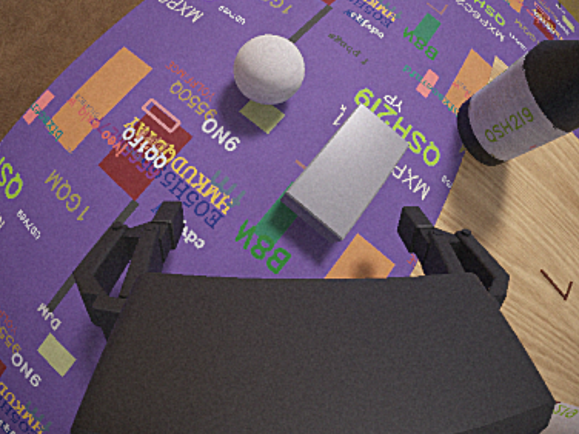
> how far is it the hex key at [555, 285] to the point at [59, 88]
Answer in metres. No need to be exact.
Approx. 0.39 m
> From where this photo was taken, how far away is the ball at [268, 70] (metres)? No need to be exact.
Approx. 0.16 m
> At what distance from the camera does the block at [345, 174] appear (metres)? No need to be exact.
Approx. 0.17 m
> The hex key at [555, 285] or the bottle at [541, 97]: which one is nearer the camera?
The bottle
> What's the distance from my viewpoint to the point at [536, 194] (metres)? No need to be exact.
Approx. 0.22 m
